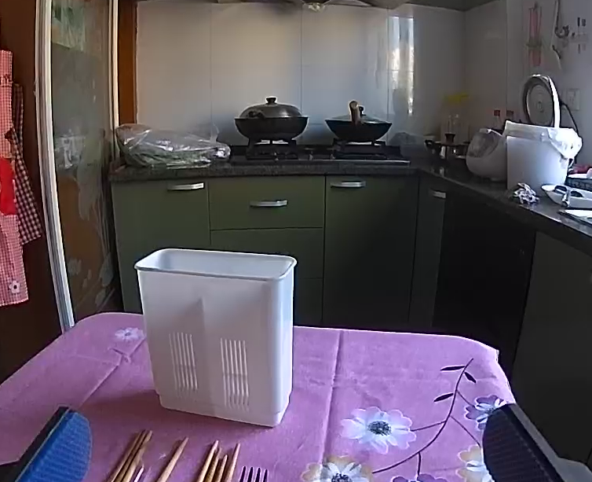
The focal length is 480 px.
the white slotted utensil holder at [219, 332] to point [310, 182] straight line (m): 1.56
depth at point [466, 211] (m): 1.54
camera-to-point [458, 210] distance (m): 1.60
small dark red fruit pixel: no small dark red fruit in view
